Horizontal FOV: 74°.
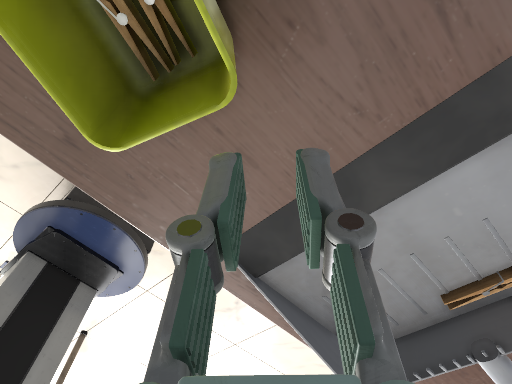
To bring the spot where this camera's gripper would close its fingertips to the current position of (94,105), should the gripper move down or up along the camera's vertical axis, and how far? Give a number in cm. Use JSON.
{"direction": "up", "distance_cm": 4.7}

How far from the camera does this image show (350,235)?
3.80 inches

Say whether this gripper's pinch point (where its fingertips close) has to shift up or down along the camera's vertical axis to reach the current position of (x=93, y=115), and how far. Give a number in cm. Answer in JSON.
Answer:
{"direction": "up", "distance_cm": 4.1}

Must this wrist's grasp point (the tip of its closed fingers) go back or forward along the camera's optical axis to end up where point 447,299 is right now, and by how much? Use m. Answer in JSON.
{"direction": "forward", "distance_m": 0.173}

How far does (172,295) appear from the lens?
8.6 centimetres

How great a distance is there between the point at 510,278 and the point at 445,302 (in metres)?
0.06

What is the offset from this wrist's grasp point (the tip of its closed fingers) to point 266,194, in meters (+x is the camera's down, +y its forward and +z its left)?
(0.001, 0.125, -0.002)

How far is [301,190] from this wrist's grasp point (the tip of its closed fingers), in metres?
0.02

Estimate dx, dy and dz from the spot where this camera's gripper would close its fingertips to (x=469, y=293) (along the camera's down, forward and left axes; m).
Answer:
(0.088, 0.163, -0.181)

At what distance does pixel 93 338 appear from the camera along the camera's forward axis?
75.31 inches

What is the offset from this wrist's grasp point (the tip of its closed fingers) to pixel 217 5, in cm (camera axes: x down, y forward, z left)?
(-9.9, 4.3, 2.6)

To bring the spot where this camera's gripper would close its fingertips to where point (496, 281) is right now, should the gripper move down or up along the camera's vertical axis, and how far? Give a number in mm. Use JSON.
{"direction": "down", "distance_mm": 75}

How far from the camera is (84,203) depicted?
41.50 inches

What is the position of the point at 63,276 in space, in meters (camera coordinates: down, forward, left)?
(0.288, 1.164, 0.656)

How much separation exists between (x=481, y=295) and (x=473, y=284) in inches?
0.42

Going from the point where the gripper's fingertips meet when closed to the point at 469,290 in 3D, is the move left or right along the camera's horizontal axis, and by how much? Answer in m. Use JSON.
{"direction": "right", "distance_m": 0.182}

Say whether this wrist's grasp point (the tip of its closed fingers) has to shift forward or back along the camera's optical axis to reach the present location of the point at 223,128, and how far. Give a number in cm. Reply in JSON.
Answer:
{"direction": "forward", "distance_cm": 9.4}

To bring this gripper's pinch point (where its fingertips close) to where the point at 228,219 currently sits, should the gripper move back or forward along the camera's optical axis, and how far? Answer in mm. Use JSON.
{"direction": "back", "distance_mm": 28}

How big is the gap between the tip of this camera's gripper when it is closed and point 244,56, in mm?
105
